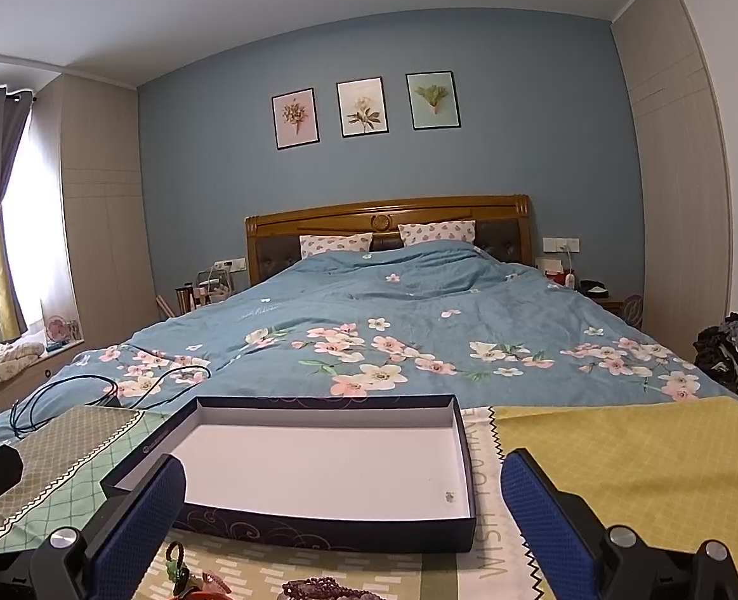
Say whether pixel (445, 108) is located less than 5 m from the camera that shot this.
Yes.
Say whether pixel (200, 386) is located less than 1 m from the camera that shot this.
Yes.
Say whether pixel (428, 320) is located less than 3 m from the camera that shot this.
Yes.
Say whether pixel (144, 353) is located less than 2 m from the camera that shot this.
Yes.
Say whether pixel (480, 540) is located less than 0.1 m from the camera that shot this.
No.
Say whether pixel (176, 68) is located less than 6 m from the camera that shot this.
Yes.
